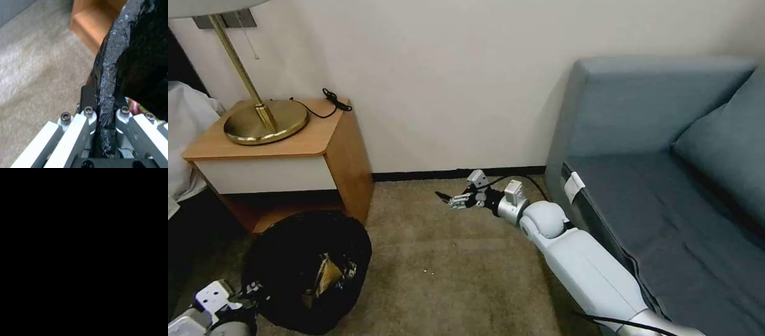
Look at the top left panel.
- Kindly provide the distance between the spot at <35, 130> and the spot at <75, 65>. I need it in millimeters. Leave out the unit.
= 255
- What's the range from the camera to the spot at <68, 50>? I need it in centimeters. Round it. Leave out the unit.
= 53
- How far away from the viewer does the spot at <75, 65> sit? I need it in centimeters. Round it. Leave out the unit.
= 51
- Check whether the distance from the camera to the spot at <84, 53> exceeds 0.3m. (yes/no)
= Yes.
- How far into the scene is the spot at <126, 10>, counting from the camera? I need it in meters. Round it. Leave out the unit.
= 0.11
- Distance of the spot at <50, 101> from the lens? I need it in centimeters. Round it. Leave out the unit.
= 41
